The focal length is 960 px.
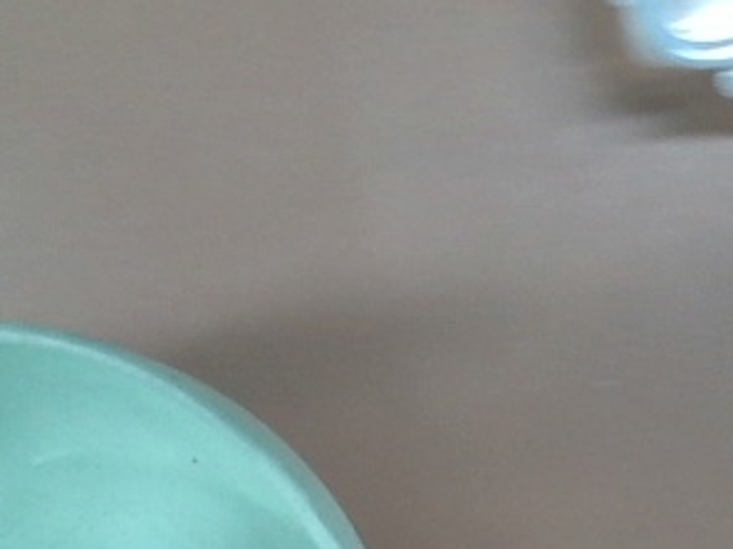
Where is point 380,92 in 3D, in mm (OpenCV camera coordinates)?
(6, -69, 377)

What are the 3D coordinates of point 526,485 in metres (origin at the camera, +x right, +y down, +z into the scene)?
(0.065, 0.086, 0.379)

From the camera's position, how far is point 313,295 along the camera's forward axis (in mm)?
386

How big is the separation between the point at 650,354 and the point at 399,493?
0.378 feet

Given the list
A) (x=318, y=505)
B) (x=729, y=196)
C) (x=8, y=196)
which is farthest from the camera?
(x=8, y=196)

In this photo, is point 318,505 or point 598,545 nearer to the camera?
point 318,505

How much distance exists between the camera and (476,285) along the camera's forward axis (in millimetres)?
377

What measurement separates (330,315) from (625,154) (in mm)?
131

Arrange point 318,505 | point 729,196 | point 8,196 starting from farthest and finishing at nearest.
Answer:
point 8,196
point 729,196
point 318,505

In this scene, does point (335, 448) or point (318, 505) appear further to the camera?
point (335, 448)

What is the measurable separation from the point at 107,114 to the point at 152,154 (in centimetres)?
2.3

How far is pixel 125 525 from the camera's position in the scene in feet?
0.64

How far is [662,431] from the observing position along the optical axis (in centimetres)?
37.0

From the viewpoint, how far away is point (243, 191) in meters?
0.39

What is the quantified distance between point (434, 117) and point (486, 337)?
0.09 m

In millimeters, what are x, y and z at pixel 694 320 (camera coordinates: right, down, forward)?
(129, 18, 367)

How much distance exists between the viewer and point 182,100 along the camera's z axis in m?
0.39

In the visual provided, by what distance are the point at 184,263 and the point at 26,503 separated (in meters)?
0.20

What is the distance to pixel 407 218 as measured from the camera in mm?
379

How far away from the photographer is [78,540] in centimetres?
19.5

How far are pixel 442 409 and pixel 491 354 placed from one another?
0.097 feet

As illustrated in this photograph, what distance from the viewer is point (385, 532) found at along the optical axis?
388 millimetres
